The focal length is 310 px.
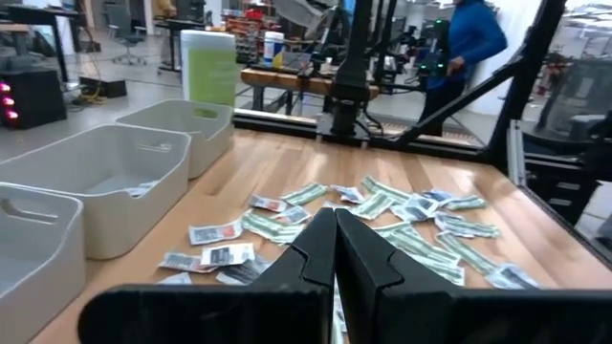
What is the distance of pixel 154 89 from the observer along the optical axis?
14.183 ft

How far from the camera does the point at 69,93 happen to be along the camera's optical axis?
11.820ft

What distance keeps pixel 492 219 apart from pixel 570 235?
11.2 cm

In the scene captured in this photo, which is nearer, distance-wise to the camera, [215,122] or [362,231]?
[362,231]

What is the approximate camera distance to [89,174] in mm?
426

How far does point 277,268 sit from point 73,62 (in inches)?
213.69

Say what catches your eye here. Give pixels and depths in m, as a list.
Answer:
- table (277,162): 0.599 m

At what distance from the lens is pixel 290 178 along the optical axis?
54.3cm

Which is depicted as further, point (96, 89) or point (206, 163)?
point (96, 89)

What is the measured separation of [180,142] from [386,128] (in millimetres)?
543

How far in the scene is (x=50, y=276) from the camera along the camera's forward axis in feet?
0.783

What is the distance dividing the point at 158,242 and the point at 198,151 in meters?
0.175

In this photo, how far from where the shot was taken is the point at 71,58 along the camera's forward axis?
4.212 meters

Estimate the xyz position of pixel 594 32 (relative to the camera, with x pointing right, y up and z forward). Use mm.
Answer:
(2623, 1300, 2814)

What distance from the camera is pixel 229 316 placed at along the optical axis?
3.5 cm

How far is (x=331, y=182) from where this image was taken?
54.4cm

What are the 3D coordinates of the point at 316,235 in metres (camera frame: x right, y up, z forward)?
(0.002, -0.016, 0.083)

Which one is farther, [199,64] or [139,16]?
[139,16]
